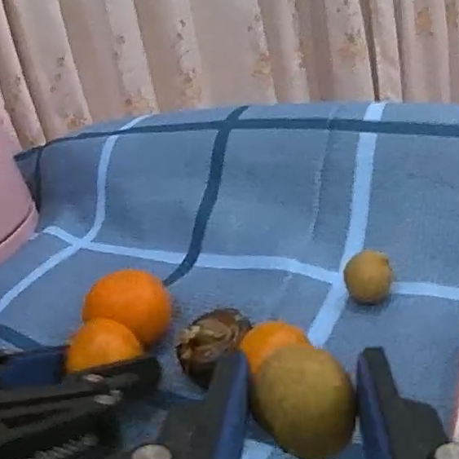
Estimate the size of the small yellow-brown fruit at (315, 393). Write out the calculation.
Physical span ≈ 2.1 cm
Edge pixels: (270, 433), (343, 369)
Span in pixels = √((343 - 270)² + (433 - 369)²) = 97 px
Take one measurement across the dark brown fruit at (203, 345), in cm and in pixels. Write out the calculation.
Physical span ≈ 3.7 cm
Edge pixels: (184, 372), (231, 308)
Span in pixels = √((231 - 184)² + (372 - 308)²) = 79 px
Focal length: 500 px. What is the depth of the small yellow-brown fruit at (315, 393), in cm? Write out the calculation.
Depth = focal length · physical span / span in pixels = 500 · 2.1 / 97 = 10.8 cm
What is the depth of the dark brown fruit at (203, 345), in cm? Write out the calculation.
Depth = focal length · physical span / span in pixels = 500 · 3.7 / 79 = 23.4 cm
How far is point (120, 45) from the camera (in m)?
0.952
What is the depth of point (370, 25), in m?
1.378
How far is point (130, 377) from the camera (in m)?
0.189
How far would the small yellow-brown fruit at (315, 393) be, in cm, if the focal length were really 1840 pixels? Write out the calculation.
Depth = focal length · physical span / span in pixels = 1840 · 2.1 / 97 = 39.8 cm
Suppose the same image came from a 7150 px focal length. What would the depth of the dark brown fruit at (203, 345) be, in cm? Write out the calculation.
Depth = focal length · physical span / span in pixels = 7150 · 3.7 / 79 = 334.9 cm
